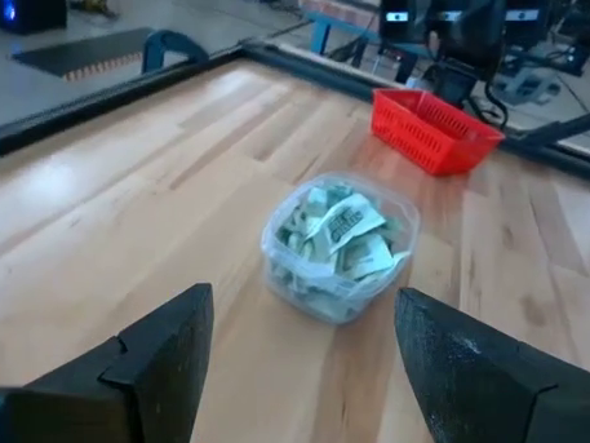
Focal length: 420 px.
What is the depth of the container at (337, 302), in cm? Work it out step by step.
True size ≈ 10.1 cm
Opposite edges: (281, 203), (392, 282)
Apparent size = sqrt((392 - 281)^2 + (282 - 203)^2) = 136 px
Depth = focal length * true size / apparent size = 420 * 10.1 / 136 = 31.2 cm
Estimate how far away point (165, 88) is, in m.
0.574
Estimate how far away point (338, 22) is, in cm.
164.0
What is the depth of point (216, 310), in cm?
28.7
